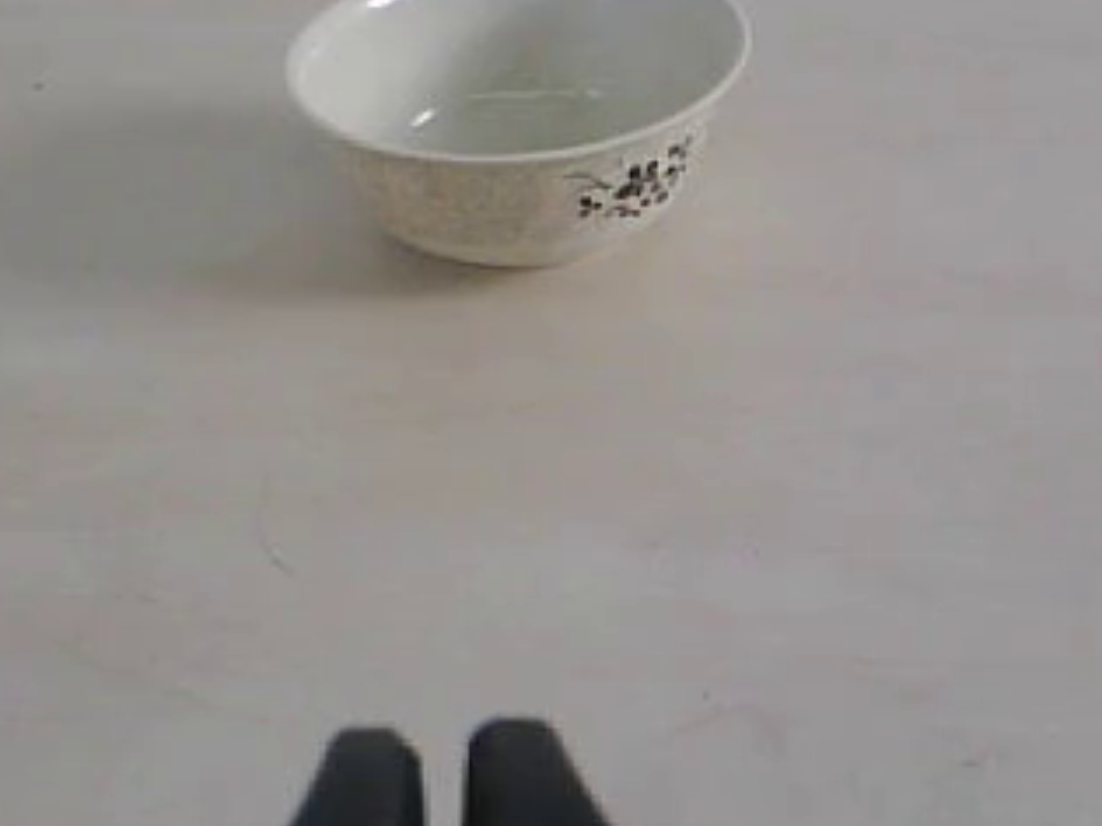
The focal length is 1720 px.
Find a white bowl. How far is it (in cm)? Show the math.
Position in the image: (516, 106)
Endpoints: (306, 110), (711, 110)
Apparent size = 711 - 306 = 405 px
Real size ≈ 11.3 cm
Distance = focal length × real size / apparent size = 1720 × 11.3 / 405 = 48.0 cm
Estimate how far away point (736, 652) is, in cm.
36.0
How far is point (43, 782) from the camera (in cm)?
34.8
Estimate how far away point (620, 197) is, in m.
0.444
